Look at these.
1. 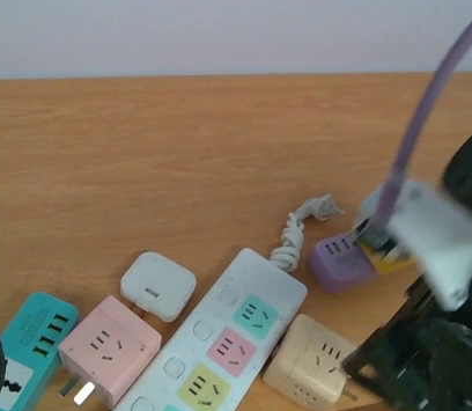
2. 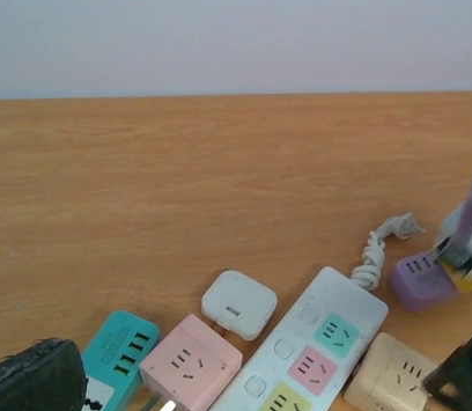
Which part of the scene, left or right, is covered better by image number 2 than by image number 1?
left

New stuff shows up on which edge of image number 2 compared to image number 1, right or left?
left

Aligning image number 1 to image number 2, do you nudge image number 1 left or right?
right

